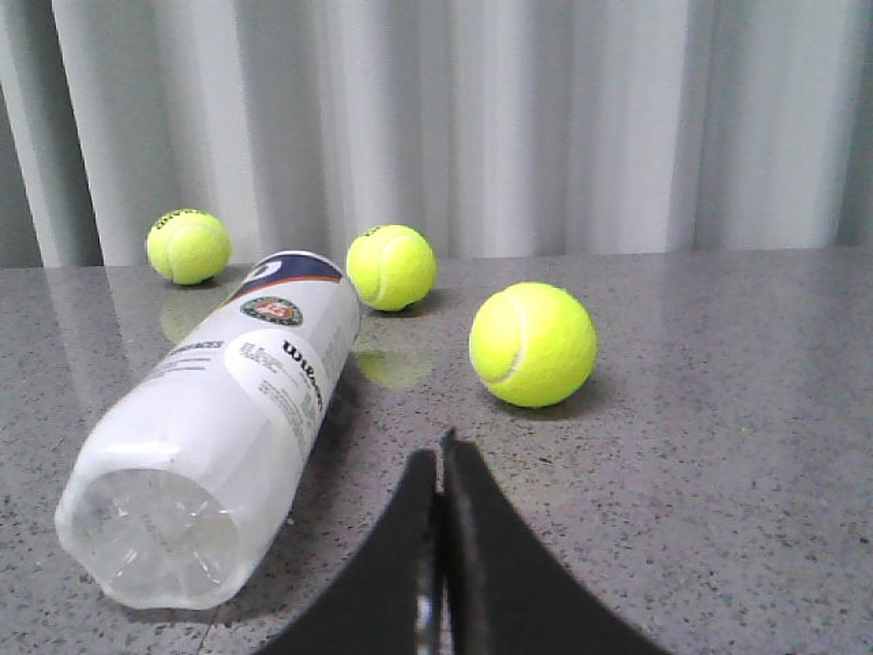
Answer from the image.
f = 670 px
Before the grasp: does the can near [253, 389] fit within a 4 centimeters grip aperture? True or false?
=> false
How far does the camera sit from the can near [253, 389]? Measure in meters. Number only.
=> 0.250
